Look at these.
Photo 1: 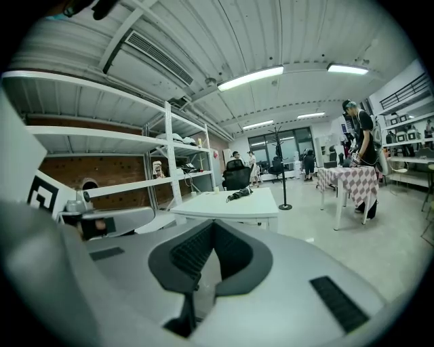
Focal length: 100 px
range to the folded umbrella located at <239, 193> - 87 cm
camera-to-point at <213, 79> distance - 138 cm
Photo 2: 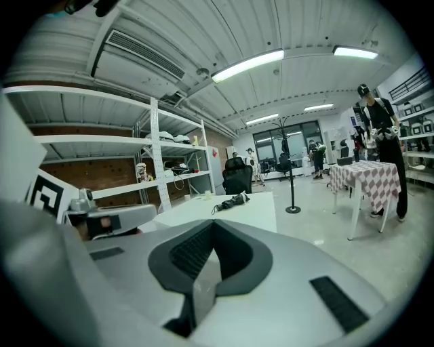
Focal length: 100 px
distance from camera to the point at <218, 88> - 209 cm
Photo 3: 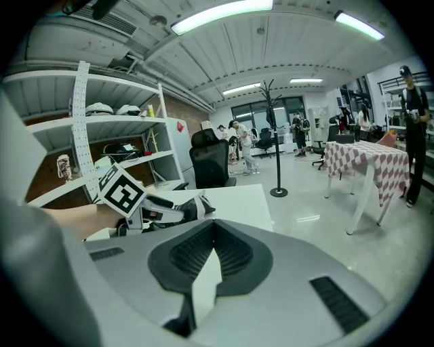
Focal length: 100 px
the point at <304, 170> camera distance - 201 cm
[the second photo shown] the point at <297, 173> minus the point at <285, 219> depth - 266 cm
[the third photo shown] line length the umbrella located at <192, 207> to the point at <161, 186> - 114 cm
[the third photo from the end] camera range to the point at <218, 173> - 244 cm
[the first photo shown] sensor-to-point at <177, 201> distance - 113 cm
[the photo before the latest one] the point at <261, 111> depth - 302 cm
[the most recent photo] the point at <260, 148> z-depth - 399 cm
